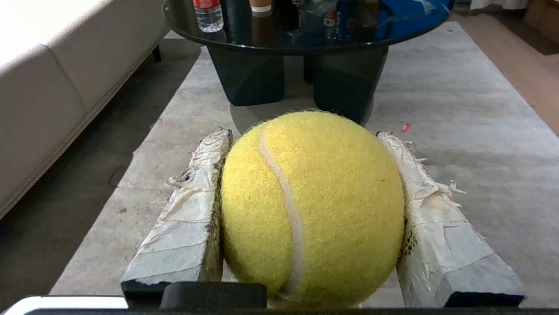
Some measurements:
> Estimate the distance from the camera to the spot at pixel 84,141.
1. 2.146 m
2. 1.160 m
2
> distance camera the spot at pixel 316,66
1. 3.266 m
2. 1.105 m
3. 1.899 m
2
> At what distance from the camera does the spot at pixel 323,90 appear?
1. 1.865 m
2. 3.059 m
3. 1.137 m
3
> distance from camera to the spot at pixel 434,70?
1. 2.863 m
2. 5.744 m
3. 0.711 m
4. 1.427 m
4
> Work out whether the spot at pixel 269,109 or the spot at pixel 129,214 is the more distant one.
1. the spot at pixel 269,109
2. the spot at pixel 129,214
1
